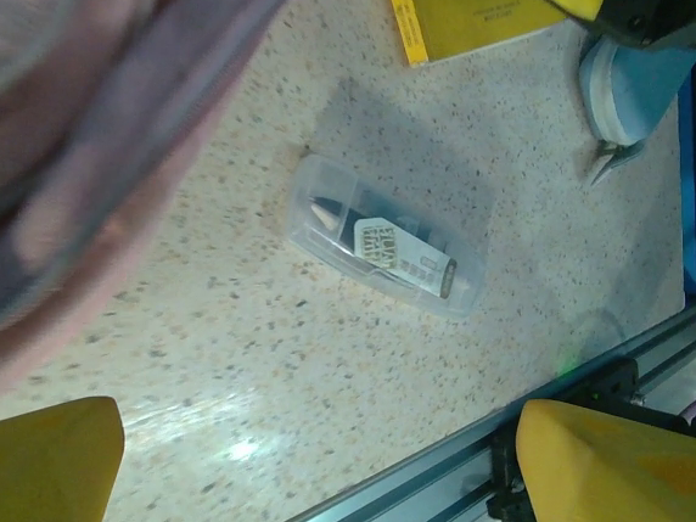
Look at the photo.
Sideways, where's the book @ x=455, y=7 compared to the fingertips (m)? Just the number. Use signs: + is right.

0.073

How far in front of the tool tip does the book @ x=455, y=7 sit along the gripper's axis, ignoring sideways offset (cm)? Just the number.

22.1

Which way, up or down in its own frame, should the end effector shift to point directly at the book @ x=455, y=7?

up

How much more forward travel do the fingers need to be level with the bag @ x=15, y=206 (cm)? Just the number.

5.2

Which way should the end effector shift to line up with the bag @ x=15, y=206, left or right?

left

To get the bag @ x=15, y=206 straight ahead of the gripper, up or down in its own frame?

up

